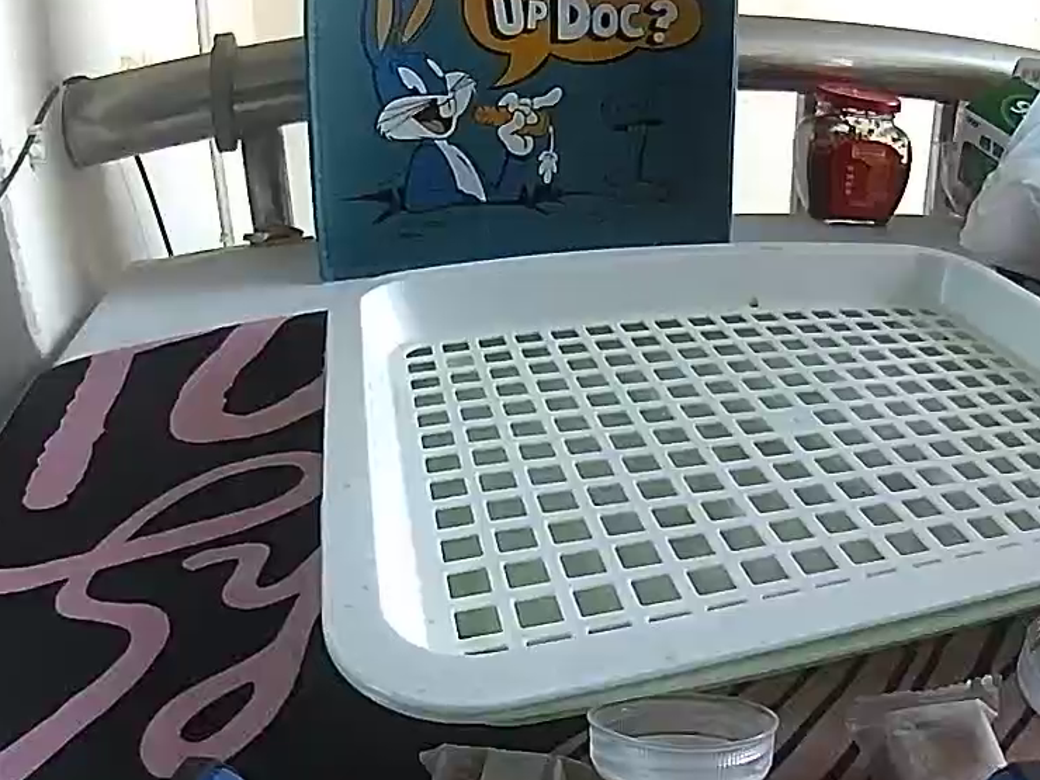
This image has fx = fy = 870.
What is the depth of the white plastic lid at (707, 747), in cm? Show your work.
Actual span ≈ 3.7 cm
Edges: (590, 747), (773, 747)
Span in pixels = 773 - 590 = 183 px
Distance from the camera = focal length * actual span / span in pixels = 870 * 3.7 / 183 = 17.6 cm
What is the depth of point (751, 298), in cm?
39.7
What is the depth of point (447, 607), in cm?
22.1
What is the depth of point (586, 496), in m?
0.265
